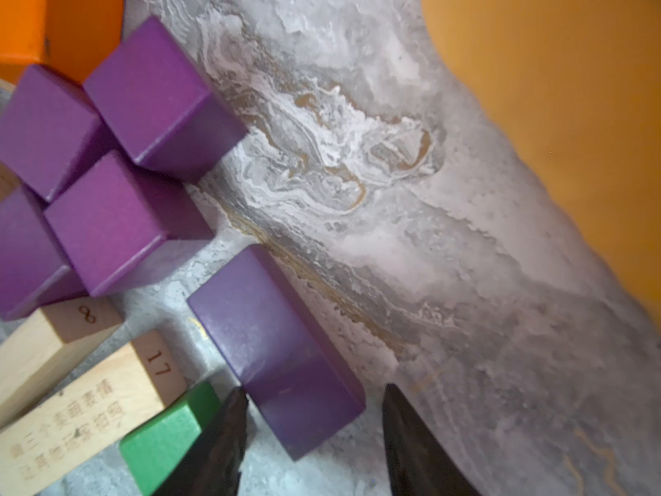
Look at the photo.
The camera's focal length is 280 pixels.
In this image, the depth of the surface at (572,202) is roughly 8.4 cm.
From where the picture was taken, the green block at (167,429) is about 9.0 cm away.
The surface at (466,221) lies at roughly 9.8 cm from the camera.
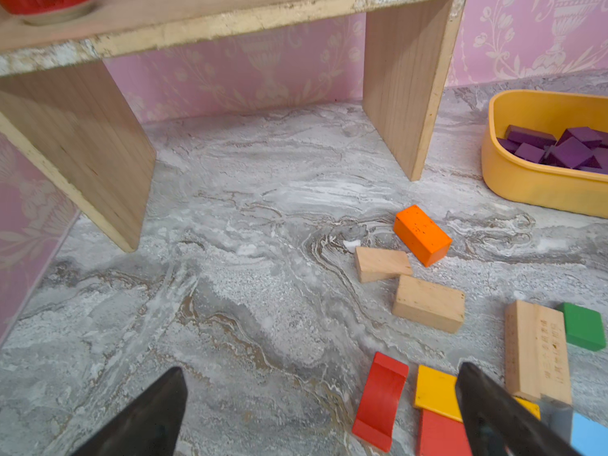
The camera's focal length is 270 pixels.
In this image, the depth of the surface at (503,222) is roughly 32.0 cm.
From where the picture was taken, the surface at (328,9) is about 21.1 cm away.
The bin at (570,192) lies at roughly 28.6 cm from the camera.
